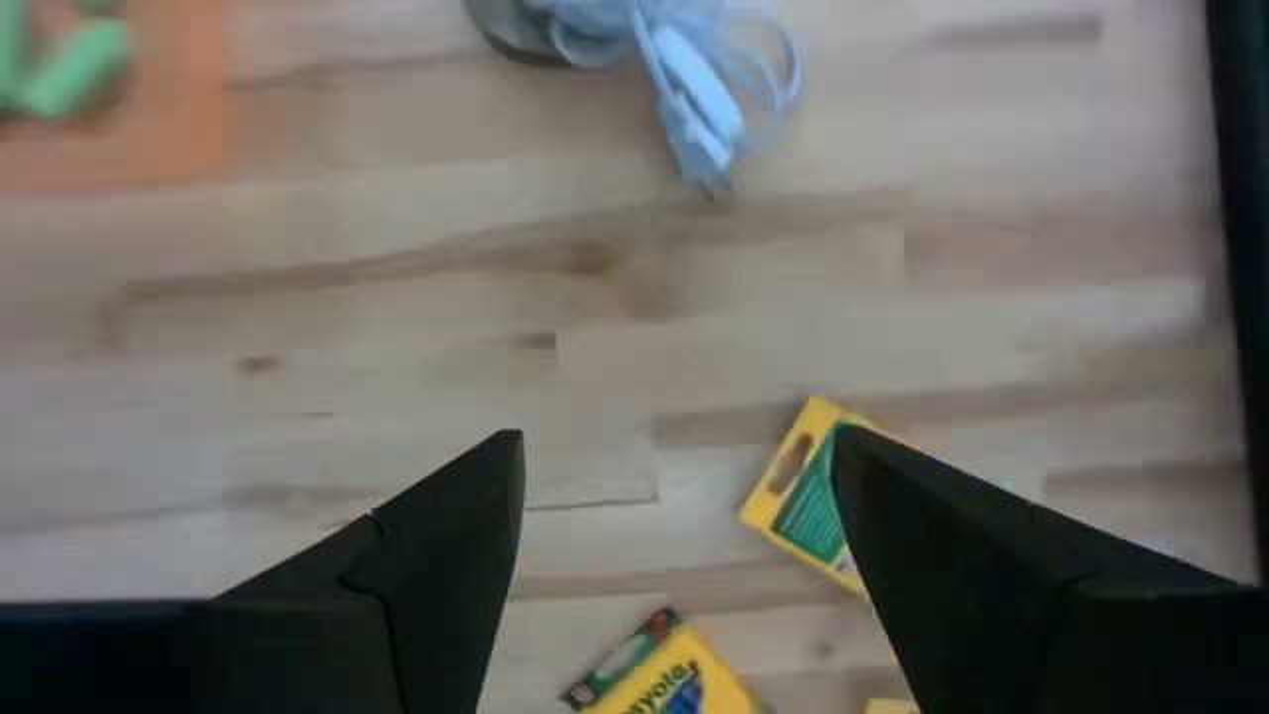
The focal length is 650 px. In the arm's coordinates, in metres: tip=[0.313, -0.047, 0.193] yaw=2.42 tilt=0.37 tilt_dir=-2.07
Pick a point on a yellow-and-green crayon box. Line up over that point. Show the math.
Yellow-and-green crayon box: at (663, 675)
Going straight down, the gripper lands at: (693, 396)
Gap right in the picture ≈ -0.013 m
Gap up in the picture ≈ -0.132 m
Picture right, in the arm's axes = (cos(yaw), sin(yaw)) = (cos(2.42), sin(2.42)) = (-0.751, 0.661)
Picture up, in the arm's axes = (-sin(yaw), cos(yaw)) = (-0.661, -0.751)
Move = gap right × picture right + gap up × picture up = -0.013 × (-0.751, 0.661) + (-0.132) × (-0.661, -0.751) = (0.097, 0.091) m
New position = tip + move = (0.313, -0.047) + (0.097, 0.091) = (0.410, 0.044) m
Length of the move = √(0.097² + 0.091²) = 0.133 m
Lined up before moving (within 0.02 m)? 0.133 ≥ 0.02, so no
